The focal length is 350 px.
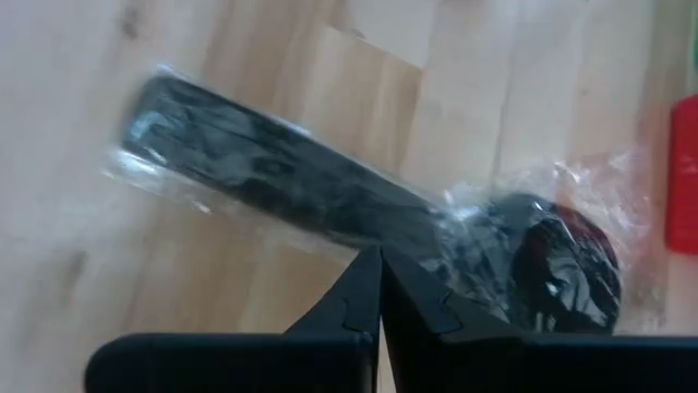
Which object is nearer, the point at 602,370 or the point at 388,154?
the point at 602,370

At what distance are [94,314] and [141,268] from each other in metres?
0.02

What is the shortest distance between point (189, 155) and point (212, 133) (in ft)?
0.03

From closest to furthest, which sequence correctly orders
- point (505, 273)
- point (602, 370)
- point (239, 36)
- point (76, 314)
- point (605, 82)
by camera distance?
point (602, 370), point (76, 314), point (239, 36), point (505, 273), point (605, 82)

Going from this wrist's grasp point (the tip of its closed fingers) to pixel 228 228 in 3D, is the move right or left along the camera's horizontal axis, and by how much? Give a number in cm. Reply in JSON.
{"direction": "left", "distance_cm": 5.0}

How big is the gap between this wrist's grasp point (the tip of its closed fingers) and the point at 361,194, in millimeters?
32

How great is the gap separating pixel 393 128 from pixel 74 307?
0.12 m

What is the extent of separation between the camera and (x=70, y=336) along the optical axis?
97 mm

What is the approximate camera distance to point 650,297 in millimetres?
192

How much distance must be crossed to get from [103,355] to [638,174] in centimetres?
24.8

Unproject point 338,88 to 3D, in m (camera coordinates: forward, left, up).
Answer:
(0.133, 0.005, 0.042)

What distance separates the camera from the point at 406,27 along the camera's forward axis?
5.75 inches

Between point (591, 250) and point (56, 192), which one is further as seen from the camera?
point (591, 250)

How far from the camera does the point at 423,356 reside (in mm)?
64

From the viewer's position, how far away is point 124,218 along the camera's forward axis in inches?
4.10

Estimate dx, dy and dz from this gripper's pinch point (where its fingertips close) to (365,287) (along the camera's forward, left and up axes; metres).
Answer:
(-0.035, 0.007, 0.000)

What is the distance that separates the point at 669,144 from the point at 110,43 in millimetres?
282

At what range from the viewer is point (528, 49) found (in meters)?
0.17

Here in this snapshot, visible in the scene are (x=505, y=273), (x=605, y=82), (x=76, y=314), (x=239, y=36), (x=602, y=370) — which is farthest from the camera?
(x=605, y=82)

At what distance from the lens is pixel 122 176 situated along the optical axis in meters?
0.10

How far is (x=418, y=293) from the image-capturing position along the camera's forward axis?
2.87 inches

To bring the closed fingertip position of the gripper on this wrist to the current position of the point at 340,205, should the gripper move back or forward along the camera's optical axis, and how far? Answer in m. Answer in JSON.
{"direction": "forward", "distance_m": 0.020}

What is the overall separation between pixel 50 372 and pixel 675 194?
292mm

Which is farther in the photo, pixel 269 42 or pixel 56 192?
pixel 269 42

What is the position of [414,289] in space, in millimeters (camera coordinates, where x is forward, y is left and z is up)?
(75, -13, -19)

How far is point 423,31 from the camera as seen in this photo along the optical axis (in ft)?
0.49

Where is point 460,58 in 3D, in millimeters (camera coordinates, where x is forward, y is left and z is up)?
(155, -48, 63)
